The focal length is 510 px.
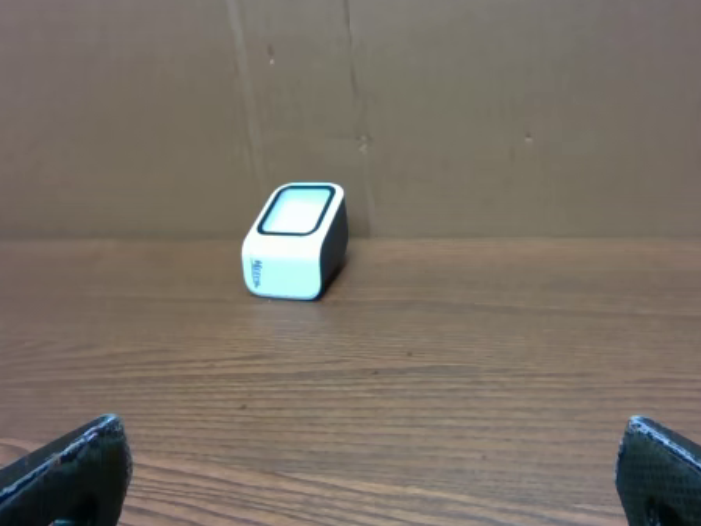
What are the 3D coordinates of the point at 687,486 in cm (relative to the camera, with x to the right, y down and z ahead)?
(5.0, 3.3, 7.2)

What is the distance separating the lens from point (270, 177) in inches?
26.43

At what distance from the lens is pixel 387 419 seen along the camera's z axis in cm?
36.2

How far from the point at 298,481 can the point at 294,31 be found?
1.587 feet

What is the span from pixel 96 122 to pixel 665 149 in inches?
28.34

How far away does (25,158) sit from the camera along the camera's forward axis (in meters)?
0.774

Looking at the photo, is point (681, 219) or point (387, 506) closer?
point (387, 506)

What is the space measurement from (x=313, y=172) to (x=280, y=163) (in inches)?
1.79

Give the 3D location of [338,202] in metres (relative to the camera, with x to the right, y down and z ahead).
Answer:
(-0.013, -0.067, 0.554)

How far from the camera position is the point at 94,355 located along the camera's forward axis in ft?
1.596

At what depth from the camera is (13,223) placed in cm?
83.8

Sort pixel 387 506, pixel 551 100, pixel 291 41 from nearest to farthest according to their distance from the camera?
1. pixel 387 506
2. pixel 551 100
3. pixel 291 41

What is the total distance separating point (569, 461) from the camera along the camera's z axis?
0.308m

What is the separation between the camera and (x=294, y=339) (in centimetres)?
46.9

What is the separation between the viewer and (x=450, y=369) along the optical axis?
0.402m

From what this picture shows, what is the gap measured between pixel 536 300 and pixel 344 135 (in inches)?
11.90

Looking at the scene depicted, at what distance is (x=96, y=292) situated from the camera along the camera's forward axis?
24.13 inches

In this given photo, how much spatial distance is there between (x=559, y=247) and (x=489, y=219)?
0.088 metres

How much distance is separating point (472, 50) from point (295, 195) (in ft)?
0.818

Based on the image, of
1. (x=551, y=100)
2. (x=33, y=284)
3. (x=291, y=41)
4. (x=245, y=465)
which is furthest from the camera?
(x=33, y=284)

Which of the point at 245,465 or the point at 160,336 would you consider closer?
the point at 245,465

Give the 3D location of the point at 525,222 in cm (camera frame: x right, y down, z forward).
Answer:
(21.1, -4.9, 60.1)

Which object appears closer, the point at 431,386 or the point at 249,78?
the point at 431,386
